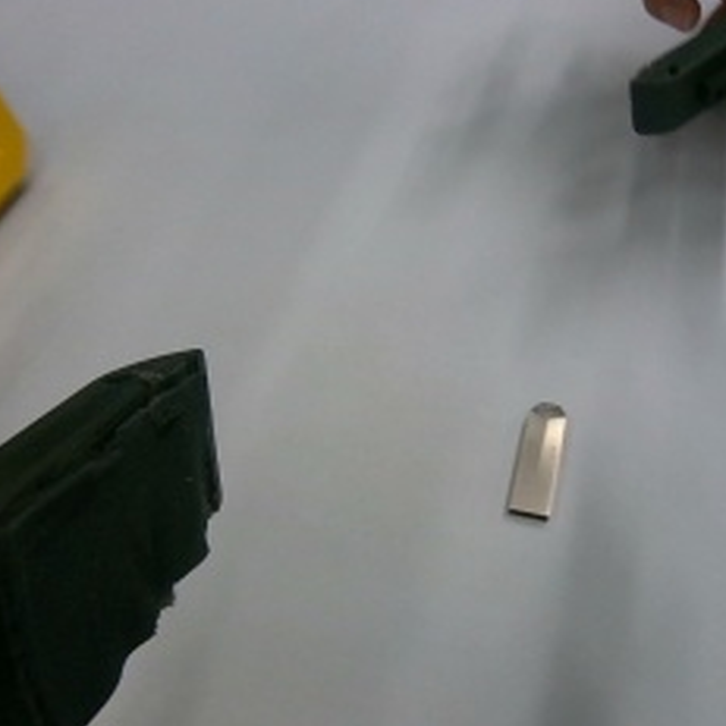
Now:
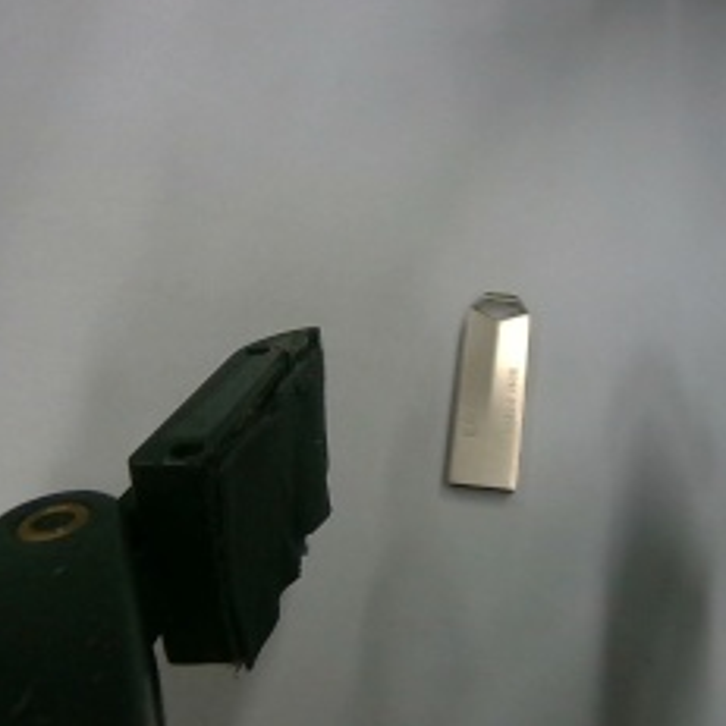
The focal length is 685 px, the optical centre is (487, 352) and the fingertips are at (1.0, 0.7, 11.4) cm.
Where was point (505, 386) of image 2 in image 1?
[549, 456]
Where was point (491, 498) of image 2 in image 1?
[534, 522]
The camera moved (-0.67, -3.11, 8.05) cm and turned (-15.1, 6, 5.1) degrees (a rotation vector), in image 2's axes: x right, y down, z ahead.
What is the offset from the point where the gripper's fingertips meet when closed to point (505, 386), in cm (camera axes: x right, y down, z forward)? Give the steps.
Match in image 1: (549, 456)
Lens distortion: small
Corrected for the turn = (549, 456) rotated by (15.1, -6, -5.1) degrees = (478, 272)
Shift in y = 272 − 386 = -114 px
Pixels from centre = 272 − 352 = -80 px
Depth = (focal length × move down − pixels from centre × move ahead) ÷ shift = (685 × (-3.11) − (-80) × 8.05) ÷ (-114) = (-2130.35 − (-644)) ÷ (-114) = -1486.35 ÷ (-114) = 13.0 cm
Right of the camera = (x − centre x) × depth ÷ focal length = (505 − 487) × 13.0 ÷ 685 = 0.3 cm
Down from the camera = (y − centre y) × depth ÷ focal length = (386 − 352) × 13.0 ÷ 685 = 0.6 cm
From the fingertips = (right, down, depth) − fingertips = (0.3, 0.6, 13.0) − (1.0, 0.7, 11.4) = (-0.7, -0.1, 1.6) cm
Would closing now pinch that exact spot? no
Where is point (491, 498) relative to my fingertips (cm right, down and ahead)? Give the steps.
Match in image 1: (534, 522)
Lens distortion: small
Corrected for the turn = (534, 522) rotated by (15.1, -6, -5.1) degrees = (468, 336)
Shift in y = 336 − 498 = -162 px
Pixels from centre = 336 − 352 = -16 px
Depth = (focal length × move down − pixels from centre × move ahead) ÷ shift = (685 × (-3.11) − (-16) × 8.05) ÷ (-162) = (-2130.35 − (-128.8)) ÷ (-162) = -2001.55 ÷ (-162) = 12.4 cm
Right of the camera = (x − centre x) × depth ÷ focal length = (491 − 487) × 12.4 ÷ 685 = 0.1 cm
Down from the camera = (y − centre y) × depth ÷ focal length = (498 − 352) × 12.4 ÷ 685 = 2.6 cm
From the fingertips = (right, down, depth) − fingertips = (0.1, 2.6, 12.4) − (1.0, 0.7, 11.4) = (-0.9, 1.9, 1.0) cm
Would closing now pinch that exact spot? no
